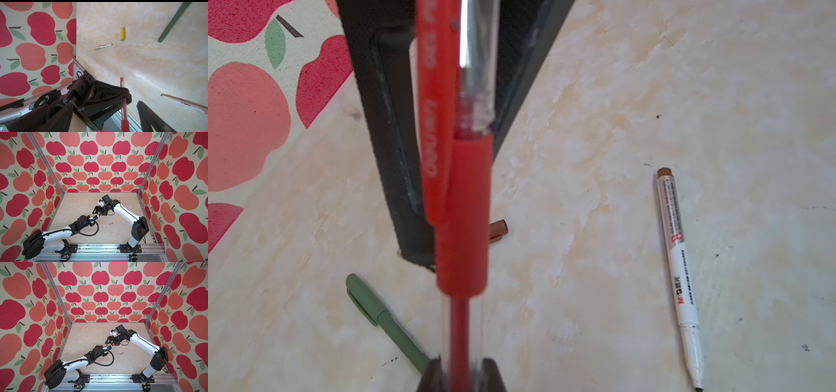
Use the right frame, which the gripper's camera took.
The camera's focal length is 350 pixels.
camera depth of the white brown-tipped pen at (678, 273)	23 centimeters.
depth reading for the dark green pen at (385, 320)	27 centimeters.
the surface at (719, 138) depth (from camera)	28 centimeters.
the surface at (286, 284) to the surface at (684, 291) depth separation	11 centimeters.
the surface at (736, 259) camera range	24 centimeters.
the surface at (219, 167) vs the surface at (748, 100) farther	The surface at (219, 167).
